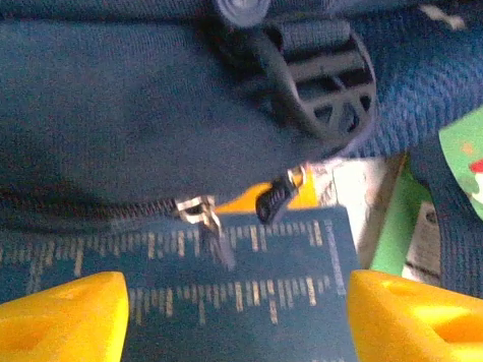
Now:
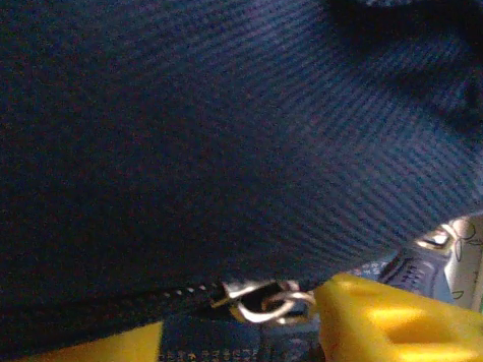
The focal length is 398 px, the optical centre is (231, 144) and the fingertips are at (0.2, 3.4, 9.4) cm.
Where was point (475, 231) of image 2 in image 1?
[381, 201]
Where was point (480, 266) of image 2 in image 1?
[381, 226]
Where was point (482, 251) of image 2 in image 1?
[384, 215]
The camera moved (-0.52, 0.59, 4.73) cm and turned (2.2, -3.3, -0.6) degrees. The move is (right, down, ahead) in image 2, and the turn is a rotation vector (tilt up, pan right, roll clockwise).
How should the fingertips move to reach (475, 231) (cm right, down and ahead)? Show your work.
Same point in image 1: (381, 201)
Lens distortion: small
Corrected for the turn = (381, 201) rotated by (-2.2, 3.3, 0.6) degrees = (408, 220)
Parallax in x = 408 - 475 = -67 px
Pixels from centre = 408 - 231 = 177 px
Depth = (focal length · move right - pixels from centre · move ahead) / parallax = (398 · (-0.52) - 177 · 4.73) / (-67) = (-206.96 - 837.21) / (-67) = -1044.17 / (-67) = 15.6 cm
Right of the camera = (x - centre x) · depth / focal length = (475 - 231) · 15.6 / 398 = 9.6 cm
Down from the camera = (y - centre y) · depth / focal length = (231 - 144) · 15.6 / 398 = 3.4 cm
From the fingertips = (right, down, depth) - fingertips = (9.6, 3.4, 15.6) - (0.2, 3.4, 9.4) = (9.4, 0.0, 6.2) cm
If I closed now, would that point be between the fingertips? no
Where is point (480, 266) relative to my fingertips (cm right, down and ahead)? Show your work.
Same point in image 1: (381, 226)
Lens distortion: small
Corrected for the turn = (381, 226) rotated by (-2.2, 3.3, 0.6) degrees = (408, 246)
Parallax in x = 408 - 480 = -72 px
Pixels from centre = 408 - 231 = 177 px
Depth = (focal length · move right - pixels from centre · move ahead) / parallax = (398 · (-0.52) - 177 · 4.73) / (-72) = (-206.96 - 837.21) / (-72) = -1044.17 / (-72) = 14.5 cm
Right of the camera ≈ 9.3 cm
Down from the camera ≈ 4.5 cm
From the fingertips = (right, down, depth) - fingertips = (9.3, 4.5, 14.5) - (0.2, 3.4, 9.4) = (9.1, 1.1, 5.1) cm
If I closed now, would that point be between the fingertips? no
